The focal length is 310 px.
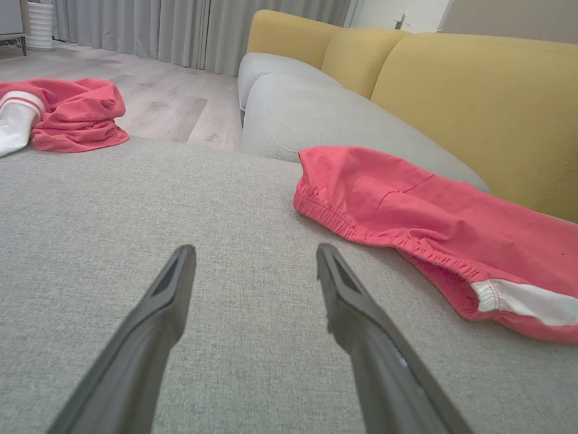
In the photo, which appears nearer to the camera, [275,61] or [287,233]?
[287,233]

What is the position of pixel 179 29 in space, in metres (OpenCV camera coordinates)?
(-1.165, -2.003, 3.200)

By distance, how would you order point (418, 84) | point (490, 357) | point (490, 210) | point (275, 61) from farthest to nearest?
point (275, 61)
point (418, 84)
point (490, 210)
point (490, 357)

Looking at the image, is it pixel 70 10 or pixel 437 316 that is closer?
pixel 437 316

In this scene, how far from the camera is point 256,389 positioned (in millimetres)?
154

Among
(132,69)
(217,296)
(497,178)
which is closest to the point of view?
(217,296)

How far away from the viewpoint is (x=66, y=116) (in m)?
0.315

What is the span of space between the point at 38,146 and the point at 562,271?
0.536 m

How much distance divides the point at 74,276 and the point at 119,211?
76 millimetres

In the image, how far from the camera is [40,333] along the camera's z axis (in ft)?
0.469

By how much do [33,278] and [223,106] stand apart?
2189mm

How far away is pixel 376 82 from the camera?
169.2 cm

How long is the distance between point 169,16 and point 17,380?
12.748 ft

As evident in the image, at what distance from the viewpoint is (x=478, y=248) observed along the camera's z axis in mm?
266

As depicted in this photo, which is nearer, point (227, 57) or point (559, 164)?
point (559, 164)

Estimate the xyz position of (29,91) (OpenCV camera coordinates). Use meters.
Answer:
(-0.280, -0.137, 0.301)

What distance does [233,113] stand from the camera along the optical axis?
81.89 inches

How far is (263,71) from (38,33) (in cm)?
224.9

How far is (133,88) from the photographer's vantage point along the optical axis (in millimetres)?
2049

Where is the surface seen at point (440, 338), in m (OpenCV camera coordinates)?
(0.103, 0.083, 0.215)

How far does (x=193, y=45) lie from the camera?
329.8cm

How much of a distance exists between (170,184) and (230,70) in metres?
3.627

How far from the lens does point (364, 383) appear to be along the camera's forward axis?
0.072 meters
